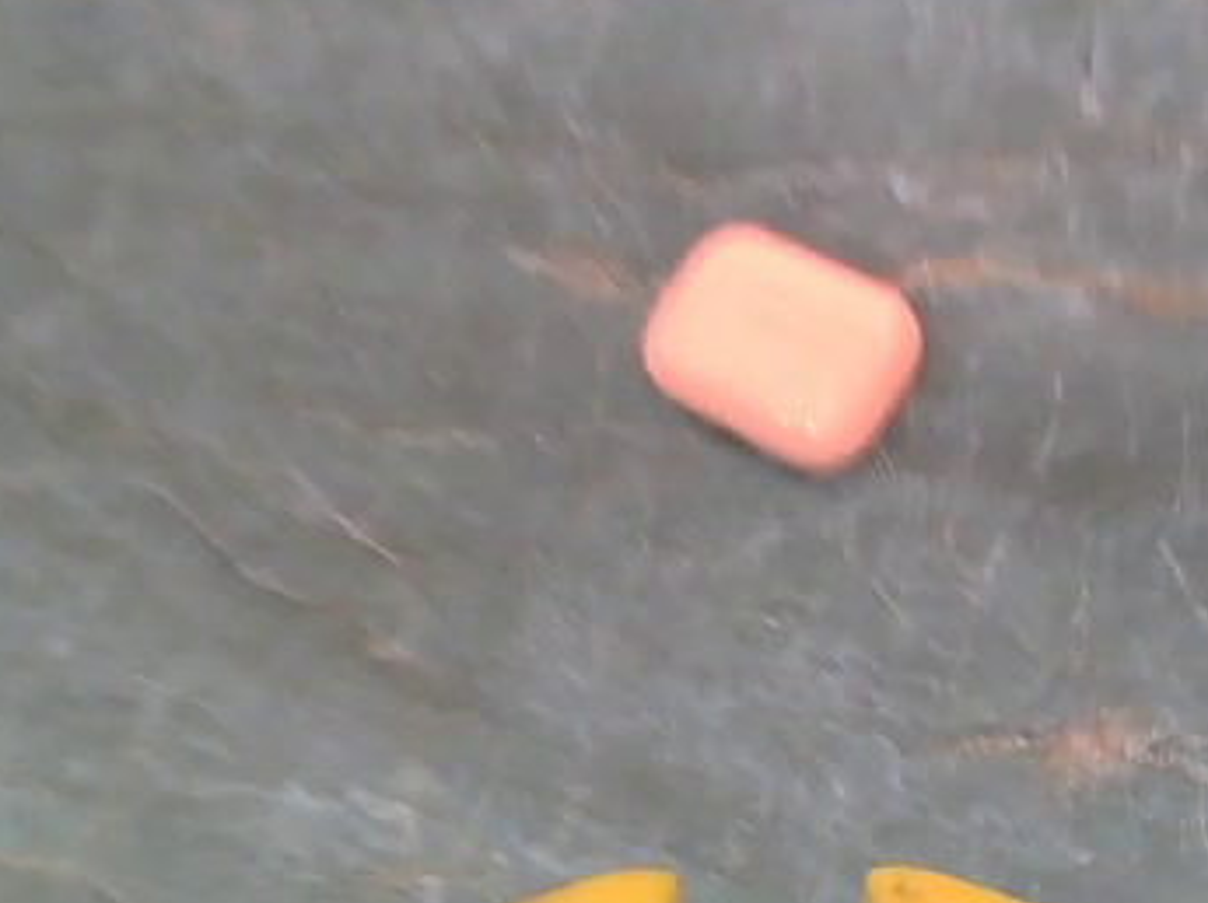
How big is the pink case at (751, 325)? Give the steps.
Actual span ≈ 6.1 cm
Endpoints: (669, 280), (899, 407)
Apparent span = √((899 - 669)² + (407 - 280)²) = 263 px
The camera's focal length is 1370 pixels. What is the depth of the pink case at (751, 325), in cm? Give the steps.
Distance from the camera = focal length · actual span / apparent span = 1370 · 6.1 / 263 = 31.8 cm
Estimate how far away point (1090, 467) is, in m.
0.292
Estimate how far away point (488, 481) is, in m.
0.327
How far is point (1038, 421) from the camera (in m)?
0.299
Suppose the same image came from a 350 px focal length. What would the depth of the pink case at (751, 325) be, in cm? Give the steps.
Distance from the camera = focal length · actual span / apparent span = 350 · 6.1 / 263 = 8.1 cm
